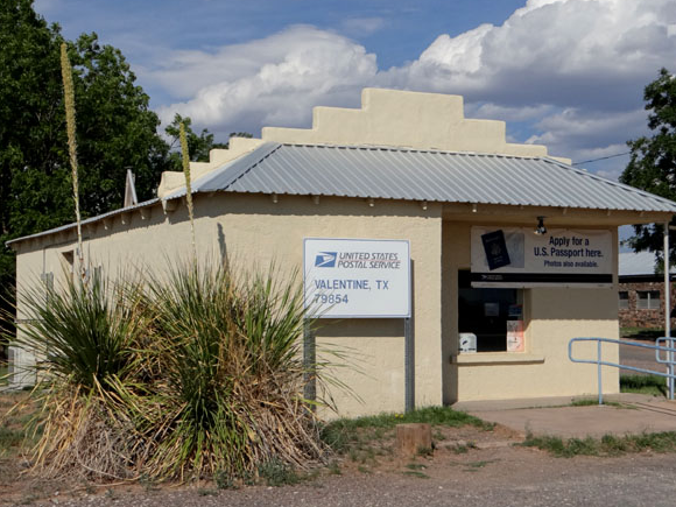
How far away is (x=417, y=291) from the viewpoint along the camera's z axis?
1173cm

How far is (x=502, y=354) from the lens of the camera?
44.7 ft

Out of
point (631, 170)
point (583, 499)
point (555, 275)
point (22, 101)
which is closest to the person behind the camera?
point (583, 499)

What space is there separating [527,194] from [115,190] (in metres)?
13.7

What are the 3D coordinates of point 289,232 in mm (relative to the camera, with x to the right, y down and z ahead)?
(-646, -280, 11129)

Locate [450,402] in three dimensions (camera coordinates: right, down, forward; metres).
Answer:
(1.76, 2.34, 13.00)

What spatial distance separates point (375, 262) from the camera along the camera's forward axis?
1120 centimetres

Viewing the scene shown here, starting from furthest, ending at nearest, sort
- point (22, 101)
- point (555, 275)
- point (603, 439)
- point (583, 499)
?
point (22, 101) → point (555, 275) → point (603, 439) → point (583, 499)

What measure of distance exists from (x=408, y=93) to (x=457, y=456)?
6.34m

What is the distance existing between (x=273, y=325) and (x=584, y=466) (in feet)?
11.9

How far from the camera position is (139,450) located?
8112 mm

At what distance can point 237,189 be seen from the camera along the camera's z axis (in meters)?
10.6

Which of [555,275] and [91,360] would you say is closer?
[91,360]

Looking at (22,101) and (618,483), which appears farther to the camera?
(22,101)

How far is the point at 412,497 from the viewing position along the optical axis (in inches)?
293

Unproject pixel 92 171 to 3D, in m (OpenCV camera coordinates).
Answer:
(-6.41, -2.13, 21.85)

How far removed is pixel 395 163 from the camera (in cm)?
1279

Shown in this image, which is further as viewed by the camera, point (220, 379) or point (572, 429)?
point (572, 429)

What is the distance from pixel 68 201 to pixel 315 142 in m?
9.94

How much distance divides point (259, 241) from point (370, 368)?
2.33 m

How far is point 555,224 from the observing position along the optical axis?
45.4ft

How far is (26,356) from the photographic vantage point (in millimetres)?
15335

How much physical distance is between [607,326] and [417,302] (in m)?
4.26
